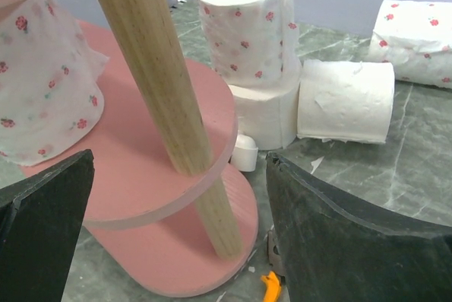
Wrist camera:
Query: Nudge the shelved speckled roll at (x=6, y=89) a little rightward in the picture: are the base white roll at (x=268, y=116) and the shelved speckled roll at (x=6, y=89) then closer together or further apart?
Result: closer together
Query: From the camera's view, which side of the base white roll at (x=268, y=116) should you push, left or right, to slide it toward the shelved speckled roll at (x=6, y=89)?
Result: right
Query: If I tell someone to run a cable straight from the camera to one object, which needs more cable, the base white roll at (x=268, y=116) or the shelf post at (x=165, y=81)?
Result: the base white roll
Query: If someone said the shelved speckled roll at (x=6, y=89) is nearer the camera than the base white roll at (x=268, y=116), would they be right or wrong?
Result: right
